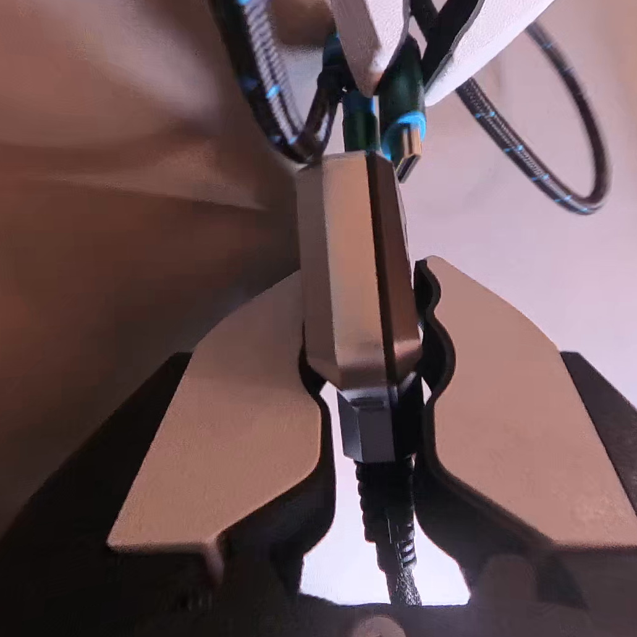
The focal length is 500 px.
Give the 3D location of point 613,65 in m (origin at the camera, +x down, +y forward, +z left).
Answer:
(-0.184, 0.328, -0.215)

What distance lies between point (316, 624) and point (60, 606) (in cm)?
3.0

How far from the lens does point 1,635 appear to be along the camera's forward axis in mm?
60

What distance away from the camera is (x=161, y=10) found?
146mm

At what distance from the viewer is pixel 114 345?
131 mm

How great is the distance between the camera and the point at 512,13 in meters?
0.11

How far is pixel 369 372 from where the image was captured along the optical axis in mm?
76

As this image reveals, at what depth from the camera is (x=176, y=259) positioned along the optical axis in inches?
5.58

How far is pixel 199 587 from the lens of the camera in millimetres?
66

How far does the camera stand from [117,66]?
5.42 inches

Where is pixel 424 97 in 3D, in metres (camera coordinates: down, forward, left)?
(-0.062, 0.133, -0.031)

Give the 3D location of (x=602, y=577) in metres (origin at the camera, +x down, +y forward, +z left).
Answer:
(0.031, 0.057, -0.034)

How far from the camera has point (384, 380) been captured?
0.252ft
